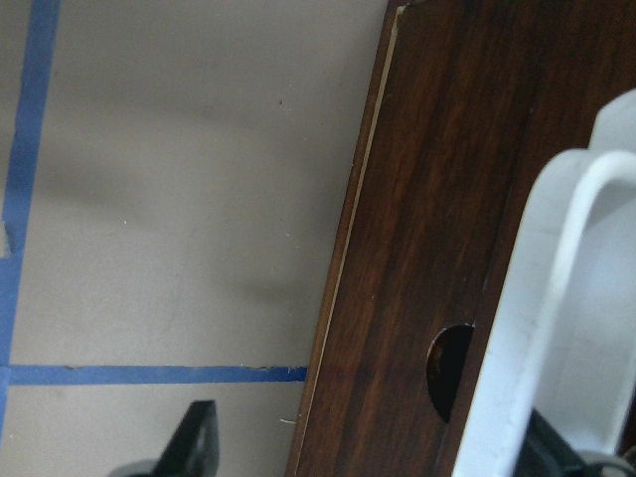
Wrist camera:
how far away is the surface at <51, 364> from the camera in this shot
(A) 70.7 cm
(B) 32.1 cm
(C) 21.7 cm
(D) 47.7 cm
C
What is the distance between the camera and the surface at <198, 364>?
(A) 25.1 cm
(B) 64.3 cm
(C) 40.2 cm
A
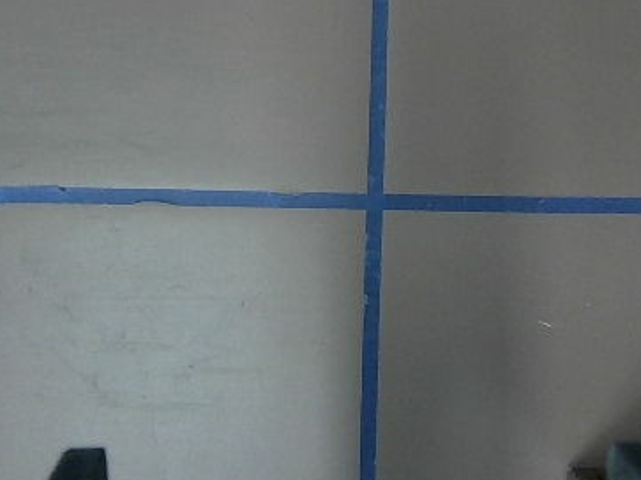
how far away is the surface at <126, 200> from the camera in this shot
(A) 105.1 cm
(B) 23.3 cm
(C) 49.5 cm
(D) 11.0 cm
C
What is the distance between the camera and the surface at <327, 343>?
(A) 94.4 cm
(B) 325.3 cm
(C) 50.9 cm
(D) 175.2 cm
C
